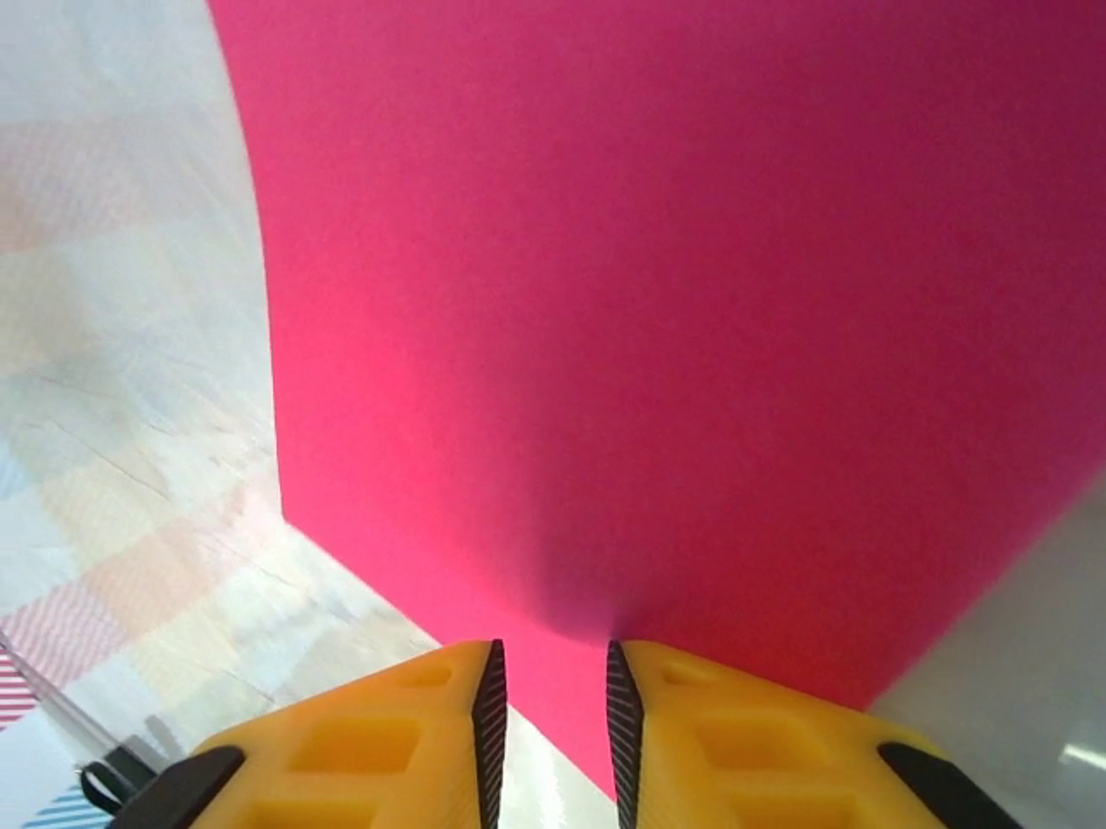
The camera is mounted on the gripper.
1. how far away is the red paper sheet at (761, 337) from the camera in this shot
61 mm.
